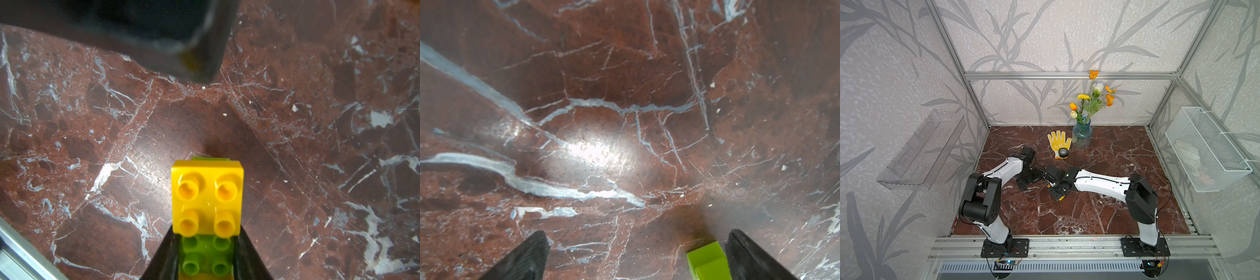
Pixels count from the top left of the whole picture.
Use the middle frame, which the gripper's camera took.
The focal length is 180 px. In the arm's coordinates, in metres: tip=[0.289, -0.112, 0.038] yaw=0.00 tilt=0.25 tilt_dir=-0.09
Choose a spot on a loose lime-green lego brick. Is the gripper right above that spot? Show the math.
Loose lime-green lego brick: at (711, 270)
Going straight down, the gripper lands at: (626, 197)
Gap right in the image ≈ 0.067 m
Gap up in the image ≈ -0.077 m
Image right, in the arm's axes = (cos(yaw), sin(yaw)) = (cos(0.00), sin(0.00)) = (1.000, 0.000)
Image up, in the arm's axes = (-sin(yaw), cos(yaw)) = (0.000, 1.000)
Move = gap right · image right + gap up · image up = 0.067 · (1.000, 0.000) + (-0.077) · (0.000, 1.000) = (0.067, -0.077) m
New position = tip + move = (0.289, -0.112) + (0.067, -0.077) = (0.356, -0.189) m
Distance to move = √(0.067² + (-0.077)²) = 0.102 m
Lined up (within 0.02 m)? 0.102 ≥ 0.02, so no
